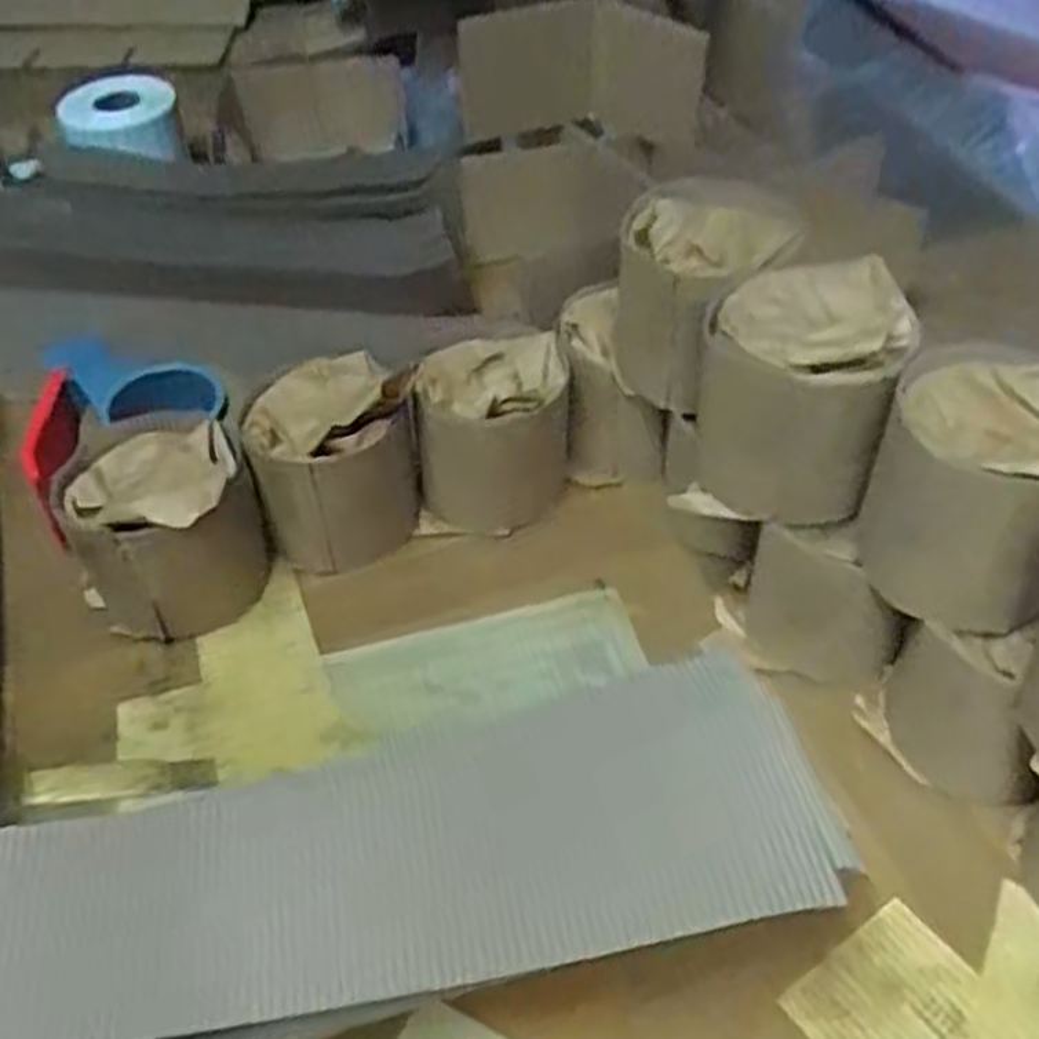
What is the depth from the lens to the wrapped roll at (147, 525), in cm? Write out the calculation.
Edge pixels: (161, 412), (161, 642)
Real size across the view ≈ 13.6 cm
Apparent size = 642 - 412 = 230 px
Focal length ≈ 1040 px
Depth = focal length × real size / apparent size = 1040 × 13.6 / 230 = 61.5 cm
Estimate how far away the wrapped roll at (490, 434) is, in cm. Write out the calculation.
Edge pixels: (490, 339), (490, 536)
Real size across the view ≈ 12.5 cm
Apparent size = 536 - 339 = 197 px
Depth = focal length × real size / apparent size = 1040 × 12.5 / 197 = 66.0 cm
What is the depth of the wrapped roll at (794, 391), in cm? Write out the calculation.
Edge pixels: (807, 264), (807, 526)
Real size across the view ≈ 13.4 cm
Apparent size = 526 - 264 = 262 px
Depth = focal length × real size / apparent size = 1040 × 13.4 / 262 = 53.2 cm
